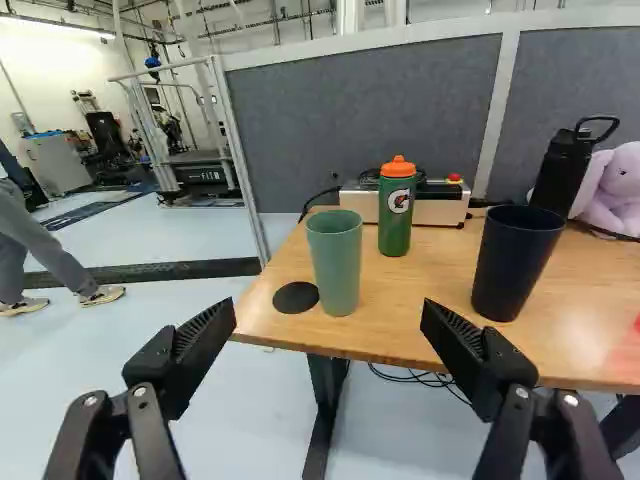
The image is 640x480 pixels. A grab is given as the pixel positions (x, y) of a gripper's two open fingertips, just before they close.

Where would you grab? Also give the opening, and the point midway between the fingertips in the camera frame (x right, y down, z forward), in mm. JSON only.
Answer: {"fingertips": [[303, 248], [365, 246]], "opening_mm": 90, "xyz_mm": [8, -2, 348]}

